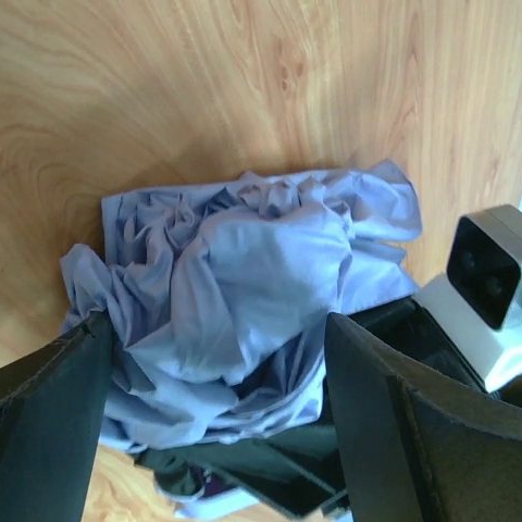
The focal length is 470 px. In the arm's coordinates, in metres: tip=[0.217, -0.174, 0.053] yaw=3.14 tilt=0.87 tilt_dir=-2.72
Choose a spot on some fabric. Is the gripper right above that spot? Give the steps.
Fabric: at (250, 255)
Going straight down, the gripper lands at: (218, 320)
Offset right in the picture ≈ 0.018 m
Offset up in the picture ≈ 0.015 m
Picture right, in the arm's axes = (cos(yaw), sin(yaw)) = (cos(3.14), sin(3.14)) = (-1.000, 0.002)
Picture up, in the arm's axes = (-sin(yaw), cos(yaw)) = (-0.002, -1.000)
Move = offset right * picture right + offset up * picture up = 0.018 * (-1.000, 0.002) + 0.015 * (-0.002, -1.000) = (-0.018, -0.015) m
New position = tip + move = (0.217, -0.174) + (-0.018, -0.015) = (0.199, -0.189) m
Distance to move = sqrt((-0.018)^2 + (-0.015)^2) = 0.023 m
Lined up (within 0.02 m)? 0.023 >= 0.02, so no
